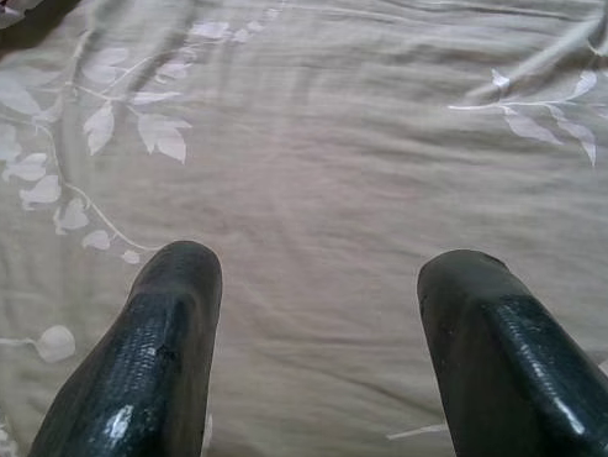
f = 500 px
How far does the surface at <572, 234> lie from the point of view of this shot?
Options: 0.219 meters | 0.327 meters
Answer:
0.327 meters
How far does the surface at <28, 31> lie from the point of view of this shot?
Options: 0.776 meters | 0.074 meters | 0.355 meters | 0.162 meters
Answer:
0.355 meters
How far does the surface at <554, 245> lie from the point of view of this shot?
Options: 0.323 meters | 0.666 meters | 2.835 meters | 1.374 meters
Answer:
0.323 meters
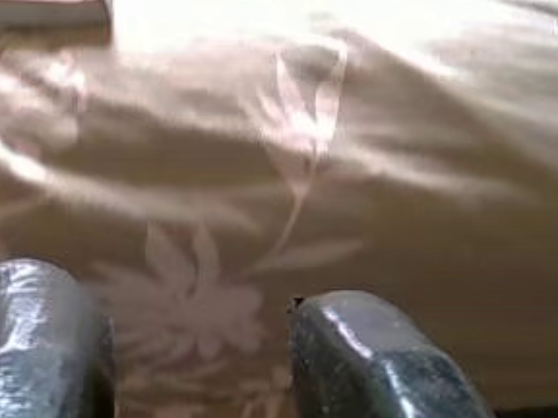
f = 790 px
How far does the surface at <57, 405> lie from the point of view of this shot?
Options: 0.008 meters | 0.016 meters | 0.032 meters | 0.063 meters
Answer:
0.063 meters
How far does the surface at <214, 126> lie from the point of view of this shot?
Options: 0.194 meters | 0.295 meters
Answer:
0.295 meters
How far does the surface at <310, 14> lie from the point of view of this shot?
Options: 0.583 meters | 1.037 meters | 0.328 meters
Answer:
0.328 meters
